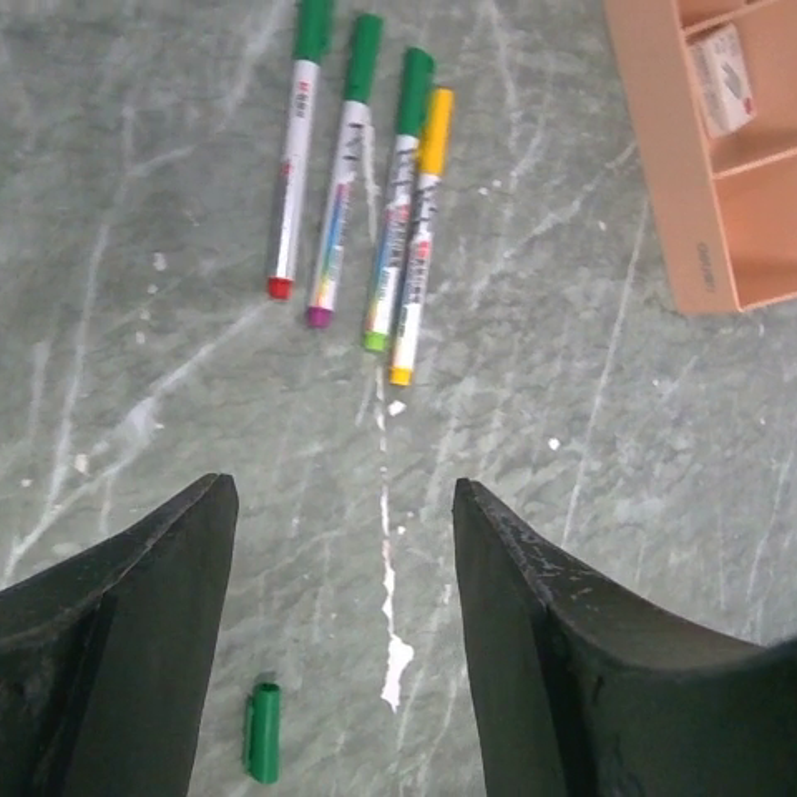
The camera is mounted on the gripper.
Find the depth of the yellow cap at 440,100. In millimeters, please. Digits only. 337
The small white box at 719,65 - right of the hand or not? Yes
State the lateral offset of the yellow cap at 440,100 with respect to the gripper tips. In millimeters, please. 35 to the right
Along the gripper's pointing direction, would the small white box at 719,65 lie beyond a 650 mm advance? No
